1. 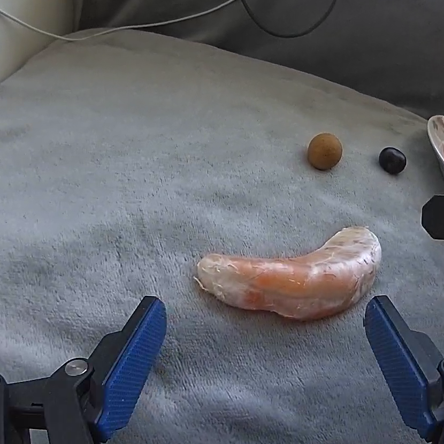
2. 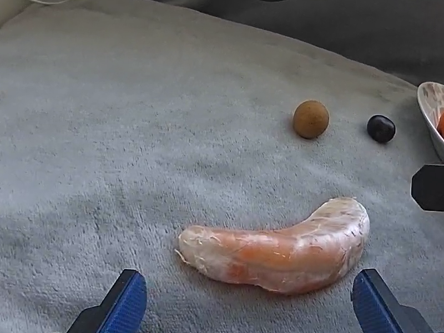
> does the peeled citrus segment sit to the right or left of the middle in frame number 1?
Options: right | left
right
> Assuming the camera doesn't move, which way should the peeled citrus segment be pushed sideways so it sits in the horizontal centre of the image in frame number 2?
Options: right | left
left
